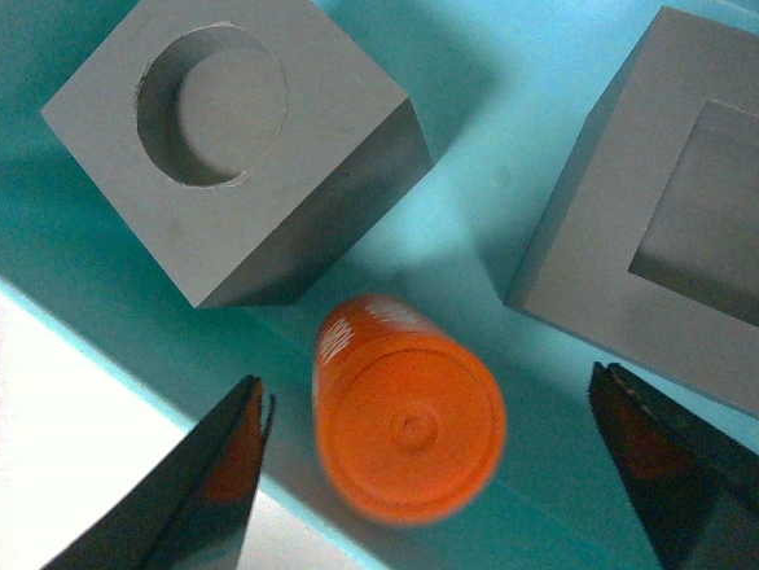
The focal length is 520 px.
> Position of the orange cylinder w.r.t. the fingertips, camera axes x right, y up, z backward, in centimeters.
(0.1, -0.9, -1.0)
